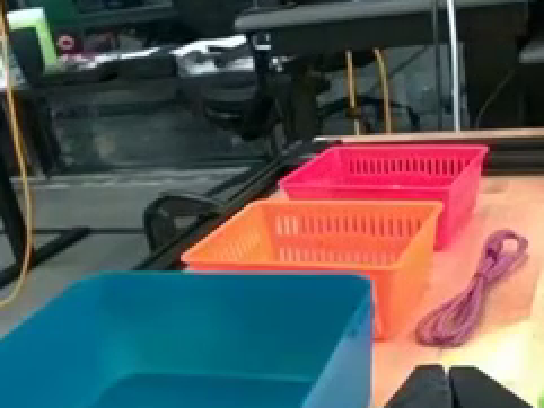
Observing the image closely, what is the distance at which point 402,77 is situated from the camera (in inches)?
120.77

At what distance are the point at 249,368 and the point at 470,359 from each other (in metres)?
0.13

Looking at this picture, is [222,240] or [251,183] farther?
[251,183]

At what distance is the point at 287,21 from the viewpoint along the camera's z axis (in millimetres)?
1130

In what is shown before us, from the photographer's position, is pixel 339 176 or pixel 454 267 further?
pixel 339 176

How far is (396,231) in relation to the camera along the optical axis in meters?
0.53

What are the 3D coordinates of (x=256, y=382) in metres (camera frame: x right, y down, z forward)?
(-0.009, 0.107, 0.432)

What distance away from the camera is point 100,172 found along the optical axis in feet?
13.63

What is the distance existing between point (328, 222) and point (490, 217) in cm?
16.4

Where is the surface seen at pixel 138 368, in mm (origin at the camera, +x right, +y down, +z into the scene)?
(-82, 104, 464)

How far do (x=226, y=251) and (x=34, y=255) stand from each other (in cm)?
280.1

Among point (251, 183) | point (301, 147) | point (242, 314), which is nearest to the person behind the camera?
point (242, 314)

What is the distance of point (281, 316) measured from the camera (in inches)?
16.44

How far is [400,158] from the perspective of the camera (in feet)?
2.18

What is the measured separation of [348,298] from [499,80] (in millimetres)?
725

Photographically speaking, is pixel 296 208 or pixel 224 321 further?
pixel 296 208

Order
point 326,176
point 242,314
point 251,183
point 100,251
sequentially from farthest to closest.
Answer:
point 100,251 > point 251,183 > point 326,176 > point 242,314

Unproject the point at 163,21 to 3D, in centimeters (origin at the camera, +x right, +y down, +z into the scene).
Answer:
(-47.2, -81.5, 347.2)

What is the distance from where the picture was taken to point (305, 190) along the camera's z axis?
619 mm

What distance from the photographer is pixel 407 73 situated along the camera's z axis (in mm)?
3049

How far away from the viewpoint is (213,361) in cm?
44.3

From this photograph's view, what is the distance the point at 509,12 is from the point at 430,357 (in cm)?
69.5

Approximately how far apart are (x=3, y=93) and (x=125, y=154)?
1.66 m
